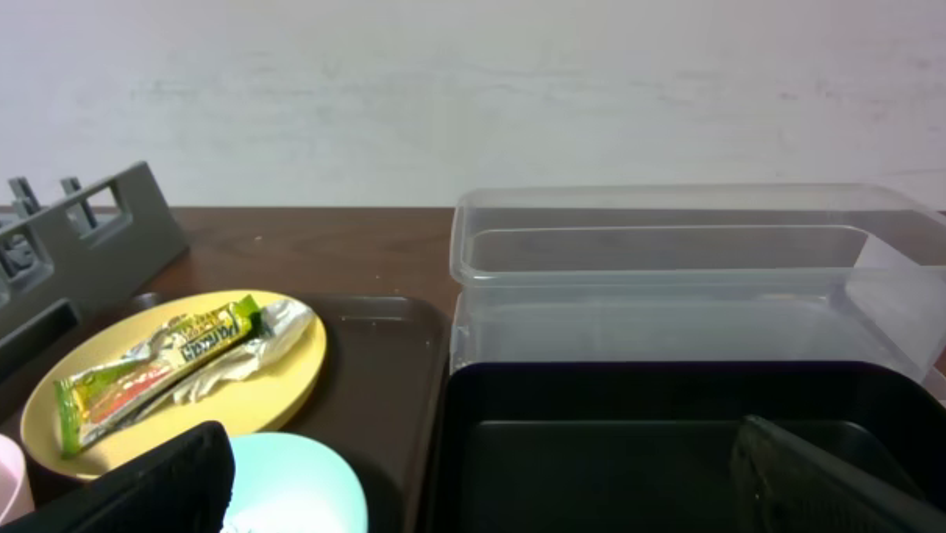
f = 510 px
(1) Gripper needs to go left or right to reach the yellow-green snack wrapper at (103, 393)?
Solution: left
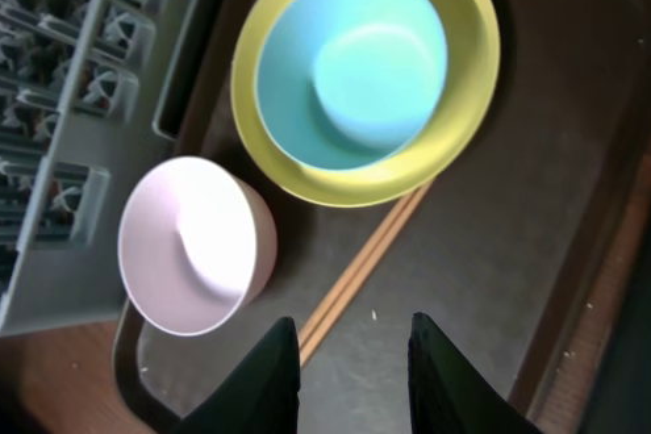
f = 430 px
(2) Gripper needs to go left or right to reach the brown tray at (489, 263)?
Solution: right
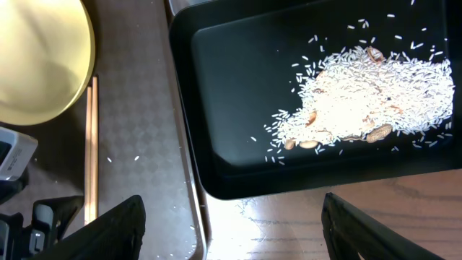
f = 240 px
(3) Gripper needs to go left or right to reach the black tray at (240, 39)?
Solution: right
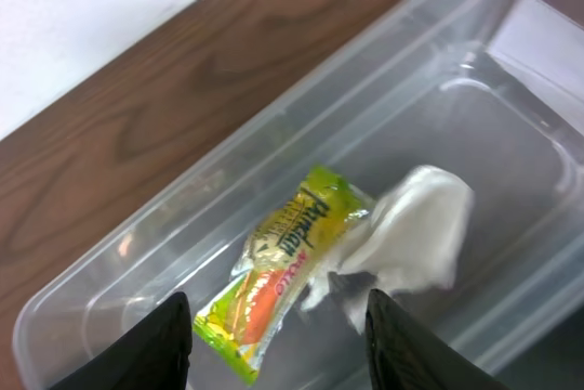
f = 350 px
(4) Gripper needs to go left or right to reach the yellow-green snack wrapper at (297, 233)?
Solution: right
